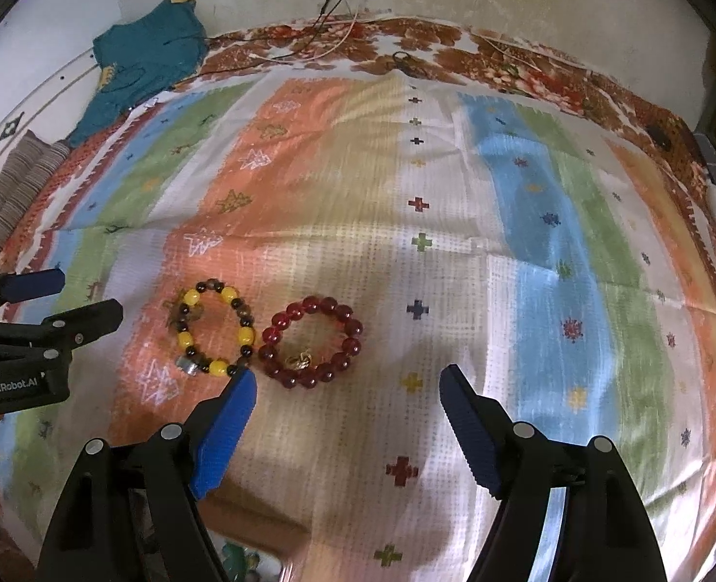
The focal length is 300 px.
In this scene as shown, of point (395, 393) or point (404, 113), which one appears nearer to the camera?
point (395, 393)

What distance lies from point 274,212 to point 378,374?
17.6cm

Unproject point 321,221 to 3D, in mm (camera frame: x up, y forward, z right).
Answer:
(60, 252, -31)

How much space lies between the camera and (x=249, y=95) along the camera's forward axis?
0.41m

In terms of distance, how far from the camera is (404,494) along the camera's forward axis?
150 millimetres

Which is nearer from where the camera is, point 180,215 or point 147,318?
point 147,318

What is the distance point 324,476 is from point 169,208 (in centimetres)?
31.2

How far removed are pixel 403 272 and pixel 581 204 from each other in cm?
27.0

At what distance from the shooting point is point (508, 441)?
0.07 metres

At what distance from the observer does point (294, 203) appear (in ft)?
0.89

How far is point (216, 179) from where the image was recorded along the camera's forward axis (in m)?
0.30

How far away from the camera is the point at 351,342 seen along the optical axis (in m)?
0.20

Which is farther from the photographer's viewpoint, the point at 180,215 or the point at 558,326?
the point at 180,215

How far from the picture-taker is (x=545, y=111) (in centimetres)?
42.4

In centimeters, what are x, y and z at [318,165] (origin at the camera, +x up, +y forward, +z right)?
(13.7, 30.5, -4.3)

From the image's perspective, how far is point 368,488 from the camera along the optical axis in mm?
156

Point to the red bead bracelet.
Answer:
(312, 341)

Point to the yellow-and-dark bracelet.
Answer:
(215,327)

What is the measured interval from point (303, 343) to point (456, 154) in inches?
10.85
